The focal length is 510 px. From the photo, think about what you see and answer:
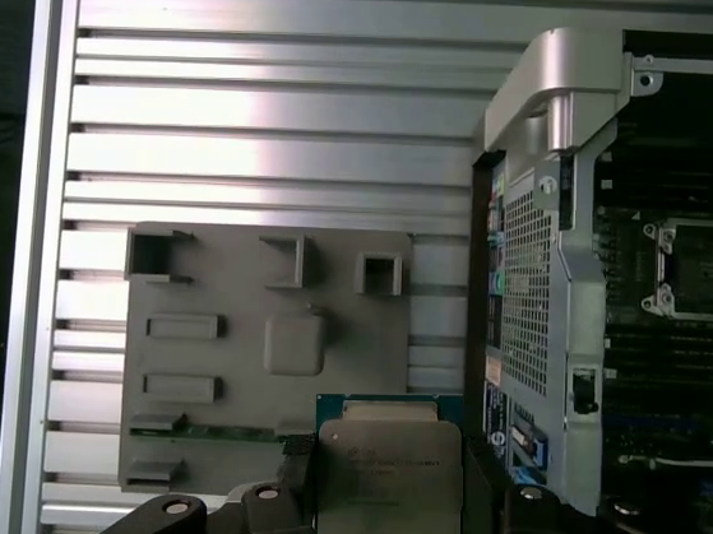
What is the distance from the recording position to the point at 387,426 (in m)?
0.15

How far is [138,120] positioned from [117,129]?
0.02 metres

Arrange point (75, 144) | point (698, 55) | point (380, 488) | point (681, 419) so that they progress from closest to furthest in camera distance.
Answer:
1. point (380, 488)
2. point (698, 55)
3. point (681, 419)
4. point (75, 144)

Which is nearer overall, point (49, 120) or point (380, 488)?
point (380, 488)

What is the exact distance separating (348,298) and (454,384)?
10.6cm

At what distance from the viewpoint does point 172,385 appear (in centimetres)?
38.2

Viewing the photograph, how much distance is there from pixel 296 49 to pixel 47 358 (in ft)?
1.05

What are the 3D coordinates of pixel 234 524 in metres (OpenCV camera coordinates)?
(-0.025, 0.054, 0.106)

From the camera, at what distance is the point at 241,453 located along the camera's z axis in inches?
15.31

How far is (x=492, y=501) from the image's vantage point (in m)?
0.12

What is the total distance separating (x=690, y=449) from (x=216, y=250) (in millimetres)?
355

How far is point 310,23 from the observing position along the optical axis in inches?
16.13

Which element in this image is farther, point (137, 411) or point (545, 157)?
point (137, 411)

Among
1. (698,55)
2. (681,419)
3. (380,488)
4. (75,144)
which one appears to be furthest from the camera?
(75,144)

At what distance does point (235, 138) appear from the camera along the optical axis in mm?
407

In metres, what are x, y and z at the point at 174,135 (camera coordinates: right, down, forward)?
(-0.148, -0.107, 0.408)

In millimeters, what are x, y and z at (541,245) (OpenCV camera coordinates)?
(99, -12, 269)

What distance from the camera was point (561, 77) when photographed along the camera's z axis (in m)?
0.23

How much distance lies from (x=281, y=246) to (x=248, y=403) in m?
0.12

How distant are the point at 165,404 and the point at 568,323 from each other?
0.993 ft

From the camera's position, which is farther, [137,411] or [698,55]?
[137,411]

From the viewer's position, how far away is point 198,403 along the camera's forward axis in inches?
15.41

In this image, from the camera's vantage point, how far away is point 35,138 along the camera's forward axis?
1.340 feet
